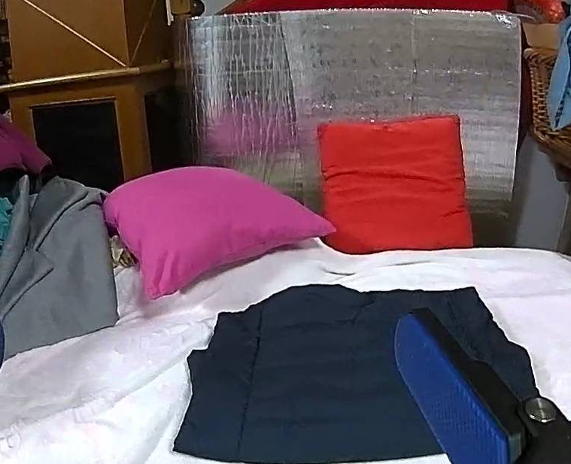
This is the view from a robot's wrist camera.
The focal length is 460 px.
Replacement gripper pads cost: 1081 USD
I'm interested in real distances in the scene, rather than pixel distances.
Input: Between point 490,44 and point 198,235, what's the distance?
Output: approx 0.934 metres
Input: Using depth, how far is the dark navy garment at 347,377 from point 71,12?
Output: Around 1.058 metres, point to point.
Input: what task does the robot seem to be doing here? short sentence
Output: It looks like it's handling or folding a piece of clothing laid out on a bed-like surface.
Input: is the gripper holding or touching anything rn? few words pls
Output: Doesn't appear to be holding anything
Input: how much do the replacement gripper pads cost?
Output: The replacement gripper pads cost 1081 USD.
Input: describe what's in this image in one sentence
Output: A dark navy quilted garment lies flat on a white-covered surface, with a pink cushion, a red cushion and a silvery reflective sheet behind it, some grey fabric to the left, and a blue and black gripper part at the lower right.
